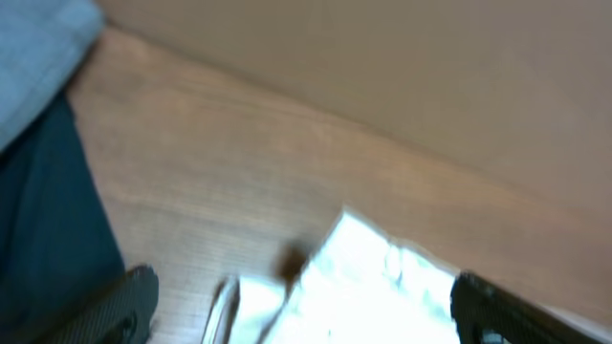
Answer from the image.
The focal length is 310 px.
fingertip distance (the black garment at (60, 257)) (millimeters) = 184
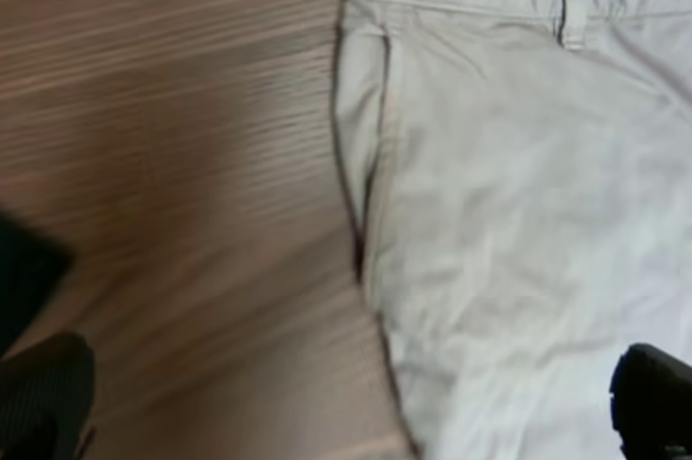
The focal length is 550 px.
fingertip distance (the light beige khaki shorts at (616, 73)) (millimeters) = 266
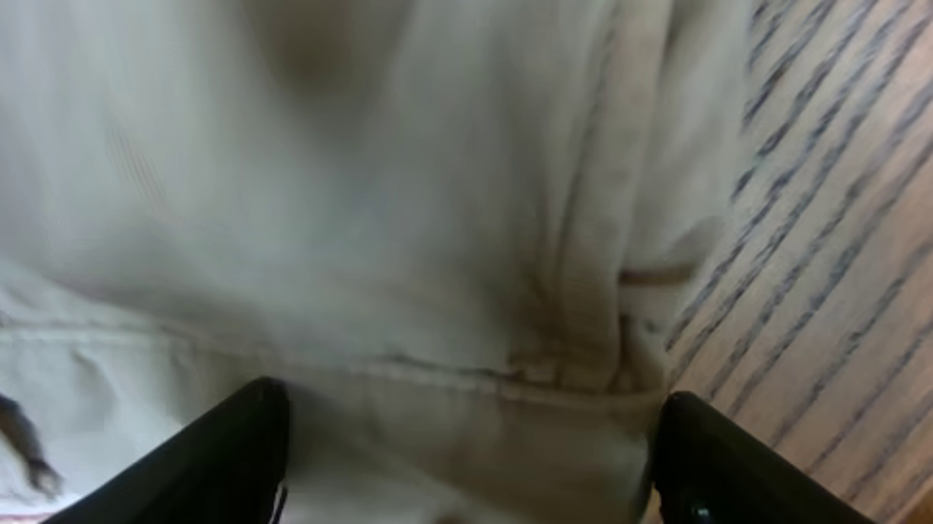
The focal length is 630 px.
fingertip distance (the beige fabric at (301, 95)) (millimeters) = 53
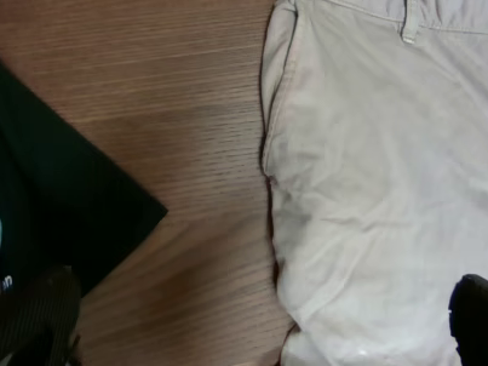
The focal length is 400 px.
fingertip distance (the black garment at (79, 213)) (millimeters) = 253
